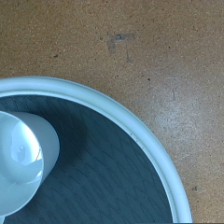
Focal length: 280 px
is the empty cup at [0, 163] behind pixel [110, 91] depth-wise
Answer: No
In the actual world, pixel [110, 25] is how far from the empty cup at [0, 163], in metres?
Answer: Approximately 0.283 metres.
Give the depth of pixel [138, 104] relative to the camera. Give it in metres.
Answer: Looks like 0.445 metres.
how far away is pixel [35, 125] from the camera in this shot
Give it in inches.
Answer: I'd estimate 8.3 inches.
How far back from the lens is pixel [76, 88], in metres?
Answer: 0.260 metres from the camera.
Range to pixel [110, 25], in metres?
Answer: Approximately 0.449 metres.
